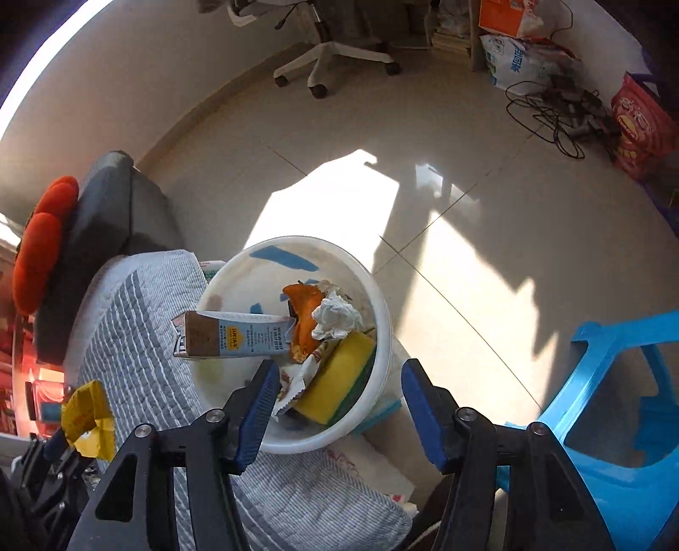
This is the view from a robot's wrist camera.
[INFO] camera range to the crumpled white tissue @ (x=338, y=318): 22.4 centimetres
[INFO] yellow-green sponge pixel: (x=340, y=382)
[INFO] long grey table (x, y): no long grey table in this image
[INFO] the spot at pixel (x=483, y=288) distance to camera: 46.7 centimetres
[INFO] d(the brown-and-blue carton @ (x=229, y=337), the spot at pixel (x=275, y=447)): 9.8 centimetres
